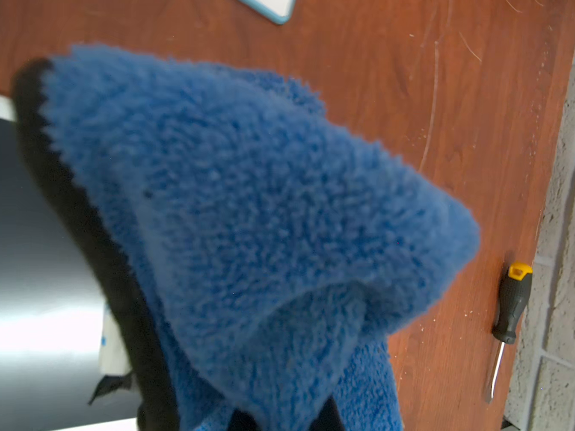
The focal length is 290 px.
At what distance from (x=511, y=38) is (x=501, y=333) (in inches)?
12.42

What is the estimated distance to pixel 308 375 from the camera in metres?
0.07

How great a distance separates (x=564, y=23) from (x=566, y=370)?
42.4cm

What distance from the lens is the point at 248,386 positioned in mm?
64

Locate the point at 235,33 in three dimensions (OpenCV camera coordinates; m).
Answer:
(-0.031, -0.100, 0.165)

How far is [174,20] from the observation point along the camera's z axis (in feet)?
0.49

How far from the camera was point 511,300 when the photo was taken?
335mm

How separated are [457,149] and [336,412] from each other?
11.17 inches

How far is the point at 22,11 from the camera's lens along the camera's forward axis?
0.12m

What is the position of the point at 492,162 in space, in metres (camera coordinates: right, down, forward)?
(0.230, -0.056, 0.315)

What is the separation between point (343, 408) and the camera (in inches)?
3.32

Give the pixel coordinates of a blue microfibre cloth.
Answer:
(248, 215)

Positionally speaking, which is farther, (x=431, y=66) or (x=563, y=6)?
(x=563, y=6)

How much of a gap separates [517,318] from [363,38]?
1.137 ft

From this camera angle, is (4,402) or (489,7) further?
(489,7)

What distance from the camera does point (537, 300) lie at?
40.0 cm

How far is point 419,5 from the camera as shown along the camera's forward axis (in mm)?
233
